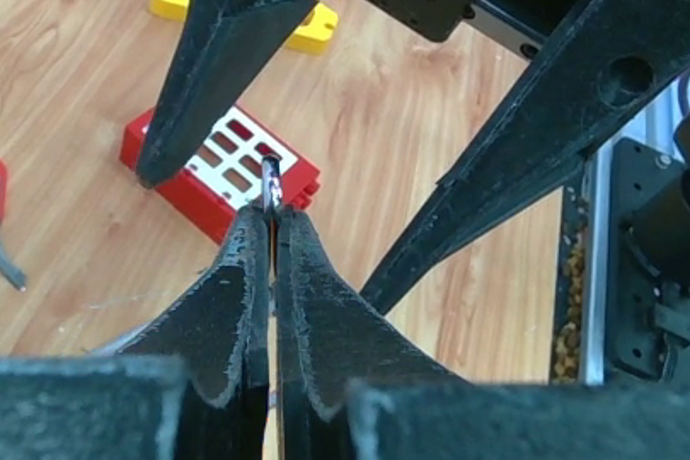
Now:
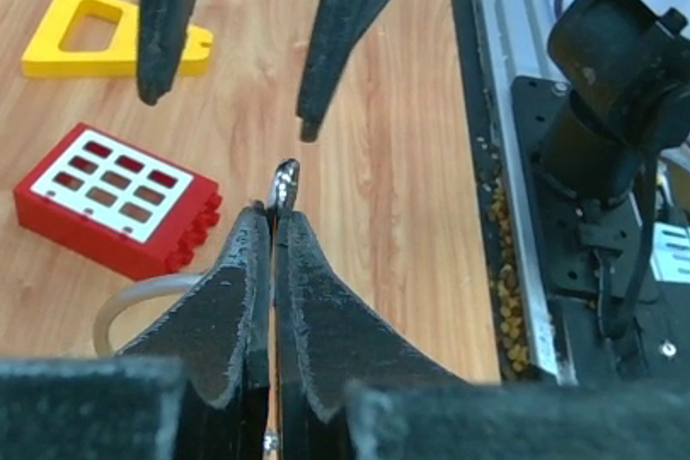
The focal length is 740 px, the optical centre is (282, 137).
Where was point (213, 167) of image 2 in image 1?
[314, 151]
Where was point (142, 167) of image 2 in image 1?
[251, 136]
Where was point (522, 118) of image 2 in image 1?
[618, 181]
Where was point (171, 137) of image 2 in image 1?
[277, 109]
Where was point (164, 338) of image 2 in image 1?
on the gripper
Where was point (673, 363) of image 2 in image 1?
out of view
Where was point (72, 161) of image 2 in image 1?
hidden
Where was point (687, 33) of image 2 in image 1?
out of view
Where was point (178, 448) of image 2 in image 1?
on the gripper
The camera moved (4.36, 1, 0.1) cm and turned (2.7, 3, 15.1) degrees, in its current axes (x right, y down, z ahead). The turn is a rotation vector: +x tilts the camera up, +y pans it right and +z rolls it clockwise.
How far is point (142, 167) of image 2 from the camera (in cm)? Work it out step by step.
In image 1: (251, 136)
Lens distortion: small
Corrected for the turn = (251, 136) rotated by (-2.7, -3, -15.1) degrees = (218, 184)
Disparity in x = 218 - 142 = 76 px
Pixels from centre = 218 - 282 = -64 px
Depth = (focal length * move right - pixels from centre * move ahead) / disparity = (740 * 4.36 - (-64) * 0.1) / 76 = (3226.4 - (-6.4)) / 76 = 3232.8 / 76 = 42.5 cm
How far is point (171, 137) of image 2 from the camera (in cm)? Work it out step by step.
In image 1: (277, 109)
Lens distortion: small
Corrected for the turn = (277, 109) rotated by (-2.7, -3, -15.1) degrees = (236, 151)
Disparity in x = 236 - 171 = 65 px
Pixels from centre = 236 - 282 = -46 px
Depth = (focal length * move right - pixels from centre * move ahead) / disparity = (740 * 4.36 - (-46) * 0.1) / 65 = (3226.4 - (-4.6)) / 65 = 3231 / 65 = 49.7 cm
